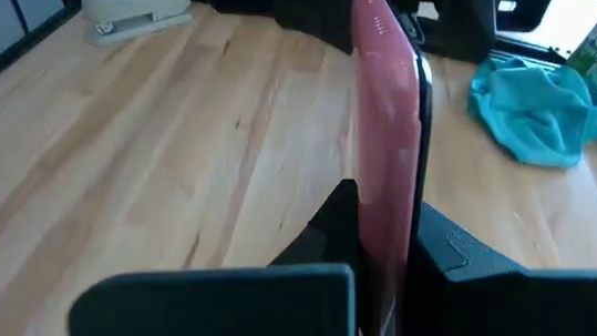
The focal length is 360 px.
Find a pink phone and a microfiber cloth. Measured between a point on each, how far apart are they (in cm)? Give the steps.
Pink phone: pixel (393, 70), depth ≈ 5.9 cm
Microfiber cloth: pixel (546, 112), depth ≈ 44.5 cm
Difference across the image ≈ 24.1 cm
Depth difference = 44.5 − 5.9 = 38.6 cm
Total distance = √(difference across the image² + depth difference²) = √(24.1² + 38.6²) = 45.5 cm
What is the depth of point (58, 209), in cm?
27.8
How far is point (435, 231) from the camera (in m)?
0.07
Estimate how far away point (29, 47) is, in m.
0.39
